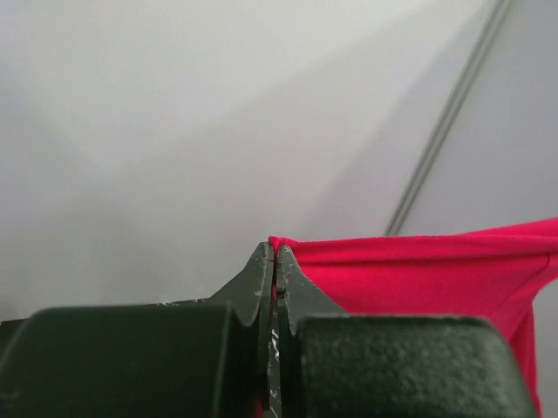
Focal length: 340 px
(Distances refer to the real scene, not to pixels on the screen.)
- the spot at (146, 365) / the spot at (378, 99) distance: 33 inches
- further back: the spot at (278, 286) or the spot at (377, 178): the spot at (377, 178)
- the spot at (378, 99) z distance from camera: 30 inches
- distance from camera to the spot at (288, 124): 28 inches
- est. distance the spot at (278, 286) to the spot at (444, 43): 34 inches
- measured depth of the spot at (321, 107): 28 inches
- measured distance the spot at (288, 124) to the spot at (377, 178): 13 inches
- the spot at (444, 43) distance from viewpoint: 30 inches
